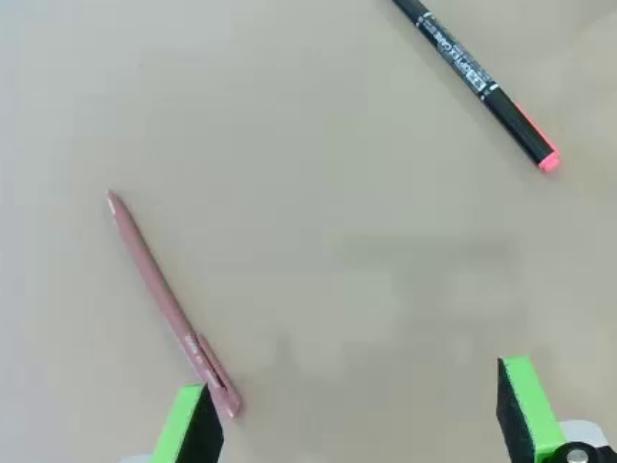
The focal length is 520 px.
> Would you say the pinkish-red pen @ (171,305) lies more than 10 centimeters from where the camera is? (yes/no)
yes
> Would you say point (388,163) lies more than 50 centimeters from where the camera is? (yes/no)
no
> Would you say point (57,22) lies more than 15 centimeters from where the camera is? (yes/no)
yes
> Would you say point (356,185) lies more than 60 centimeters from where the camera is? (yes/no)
no
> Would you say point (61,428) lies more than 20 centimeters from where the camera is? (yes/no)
yes
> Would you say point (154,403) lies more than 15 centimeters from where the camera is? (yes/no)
yes
